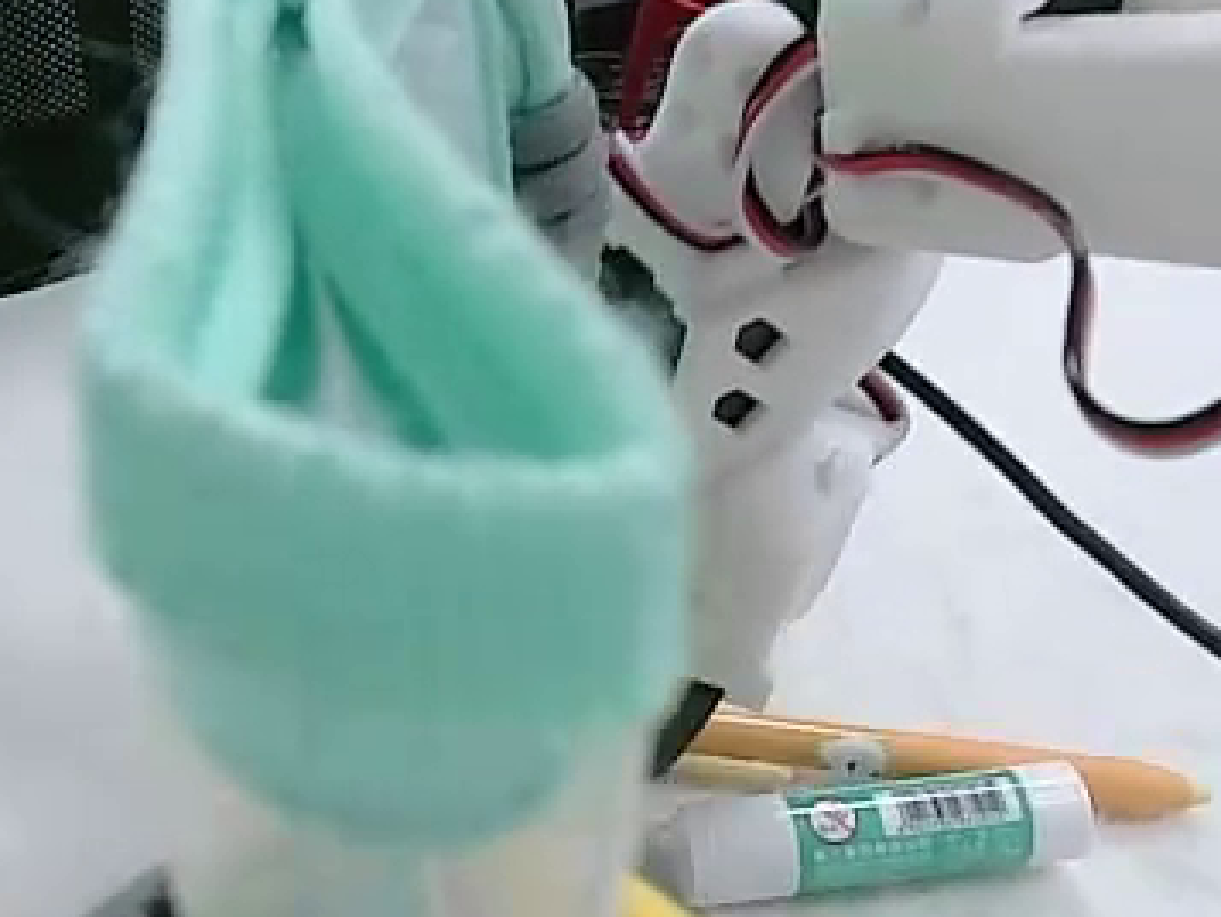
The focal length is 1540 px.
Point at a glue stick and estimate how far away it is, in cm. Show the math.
Location: (737, 850)
Opposite edges: (864, 785), (875, 884)
Size in the image = sqrt((875 - 864)^2 + (884 - 785)^2) = 100 px
True size: about 1.9 cm
Distance from the camera = focal length * true size / size in the image = 1540 * 1.9 / 100 = 29.3 cm
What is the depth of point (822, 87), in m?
0.224
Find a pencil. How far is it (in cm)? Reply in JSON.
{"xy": [1130, 792], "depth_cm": 30.9}
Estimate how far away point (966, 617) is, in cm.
35.6
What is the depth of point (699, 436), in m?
0.257
